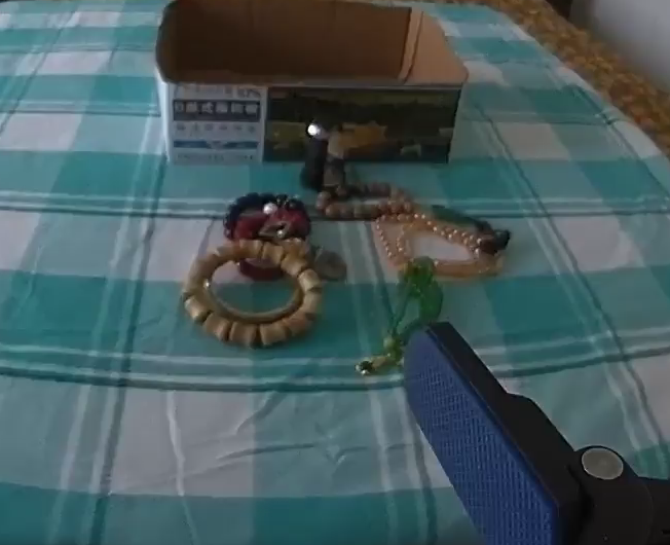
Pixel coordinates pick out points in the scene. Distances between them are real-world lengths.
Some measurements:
* **the spot at (591, 27)–the spot at (421, 307) distance:** 2945 mm.
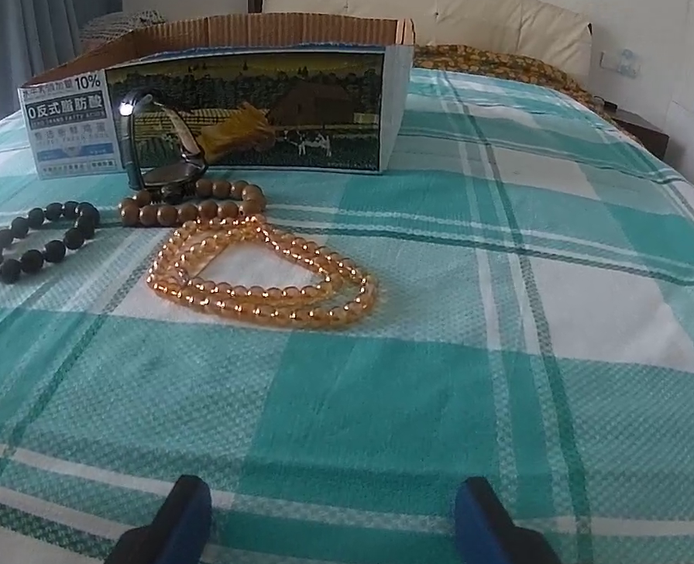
* **the spot at (654, 33)–the spot at (266, 190) distance:** 2913 mm.
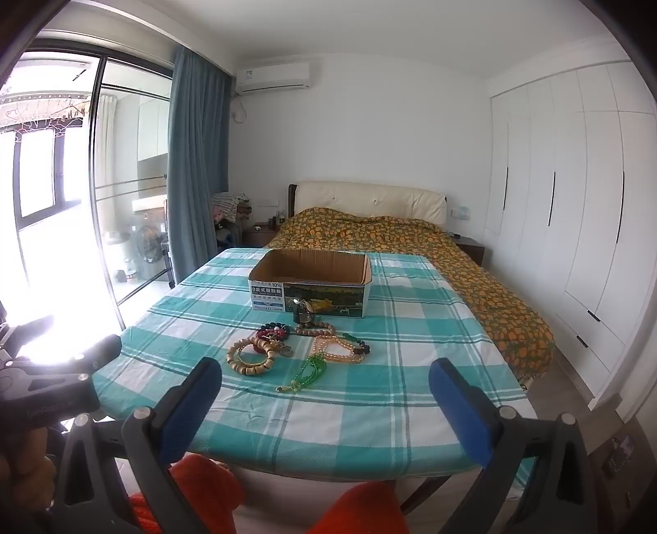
* **the spot at (406, 325)–the spot at (207, 130) distance:** 2647 mm.
